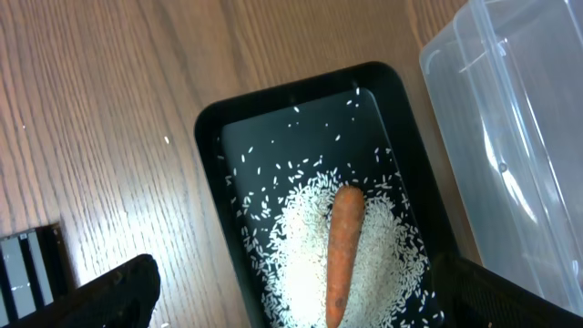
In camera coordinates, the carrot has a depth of 25.8 centimetres.
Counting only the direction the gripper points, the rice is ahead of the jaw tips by 13.4 centimetres.
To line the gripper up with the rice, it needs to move 0.7 centimetres right.
